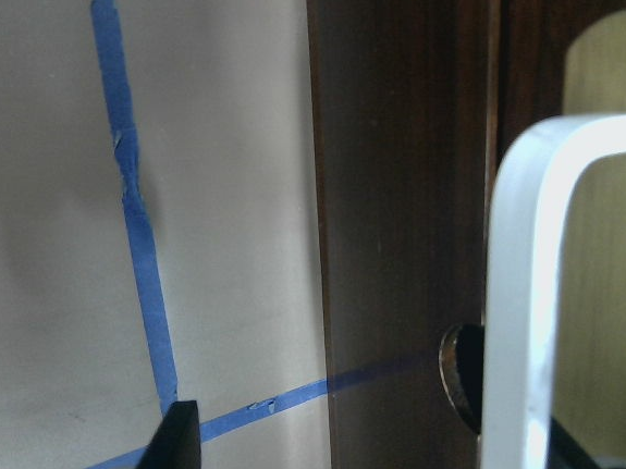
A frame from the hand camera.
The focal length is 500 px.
<question>How much farther from the camera is the spot at pixel column 209, row 77 than the silver handle at pixel column 519, row 292? Reply in plain English.</question>
<answer>Relative to the camera, the spot at pixel column 209, row 77 is deeper than the silver handle at pixel column 519, row 292 by 4.5 in.</answer>
<question>I'd like to know the distance between the spot at pixel column 99, row 381 and the silver handle at pixel column 519, row 292. Reply in plain English.</question>
<answer>The straight-line distance between the spot at pixel column 99, row 381 and the silver handle at pixel column 519, row 292 is 7.4 in.</answer>
<question>Which is closest to the camera between the spot at pixel column 49, row 70 and the spot at pixel column 234, row 139? Reply in plain English.</question>
<answer>Weighing the spot at pixel column 49, row 70 against the spot at pixel column 234, row 139 for camera distance, the nearer is the spot at pixel column 49, row 70.</answer>
